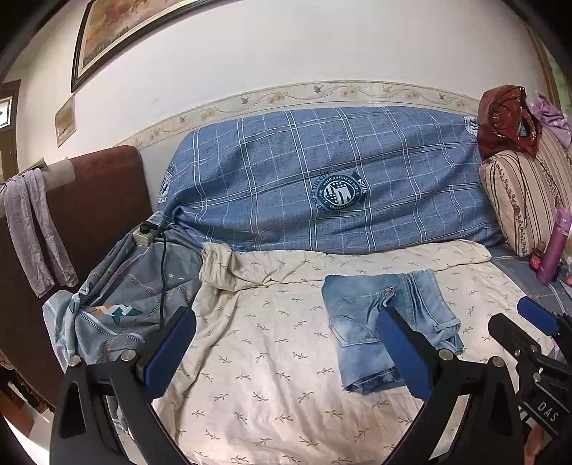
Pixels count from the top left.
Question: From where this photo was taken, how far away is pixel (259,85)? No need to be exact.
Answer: 71 cm.

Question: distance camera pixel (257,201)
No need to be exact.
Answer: 60 cm.

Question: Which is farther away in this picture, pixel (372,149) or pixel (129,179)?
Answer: Pixel (129,179).

